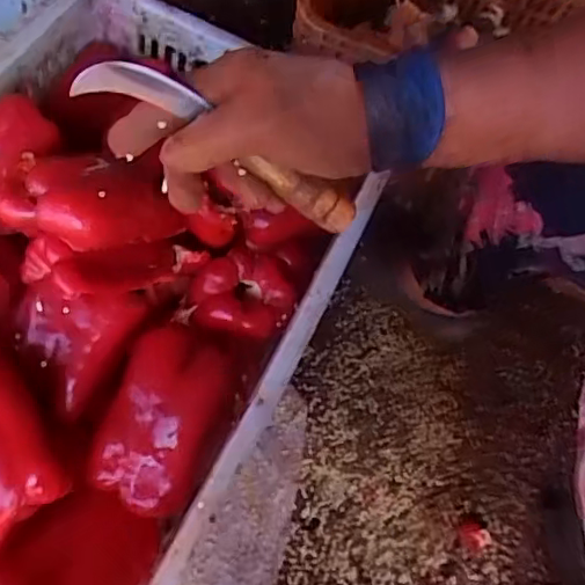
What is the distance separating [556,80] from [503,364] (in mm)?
545

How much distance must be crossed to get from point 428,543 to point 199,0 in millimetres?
850

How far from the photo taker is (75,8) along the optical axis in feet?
1.991

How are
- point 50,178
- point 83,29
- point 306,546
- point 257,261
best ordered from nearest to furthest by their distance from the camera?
point 50,178, point 257,261, point 83,29, point 306,546

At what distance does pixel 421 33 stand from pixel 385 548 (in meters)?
0.653

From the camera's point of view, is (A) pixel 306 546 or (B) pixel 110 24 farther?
(A) pixel 306 546

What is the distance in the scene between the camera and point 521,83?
35.4 cm

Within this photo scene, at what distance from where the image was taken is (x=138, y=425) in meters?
0.483

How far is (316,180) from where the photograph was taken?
0.387 meters

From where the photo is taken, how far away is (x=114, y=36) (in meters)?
0.656

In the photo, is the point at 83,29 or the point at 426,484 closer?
the point at 83,29

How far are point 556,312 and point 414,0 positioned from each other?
477 millimetres

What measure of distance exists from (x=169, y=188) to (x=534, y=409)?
0.608m

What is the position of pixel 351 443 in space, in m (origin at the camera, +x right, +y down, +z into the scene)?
(0.061, 0.163, 0.784)

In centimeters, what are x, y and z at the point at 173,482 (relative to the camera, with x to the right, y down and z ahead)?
(-8.9, 13.4, 49.3)

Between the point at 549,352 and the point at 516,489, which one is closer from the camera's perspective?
the point at 516,489

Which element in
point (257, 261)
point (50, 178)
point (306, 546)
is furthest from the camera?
point (306, 546)

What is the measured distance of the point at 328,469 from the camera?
2.521 ft

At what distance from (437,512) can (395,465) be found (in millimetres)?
62

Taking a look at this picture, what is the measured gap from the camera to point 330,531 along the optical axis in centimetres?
74.7

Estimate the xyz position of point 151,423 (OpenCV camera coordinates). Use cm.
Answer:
(-10.4, 9.2, 48.5)

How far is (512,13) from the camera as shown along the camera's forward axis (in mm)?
952

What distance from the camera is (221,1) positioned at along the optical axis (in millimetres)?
1039
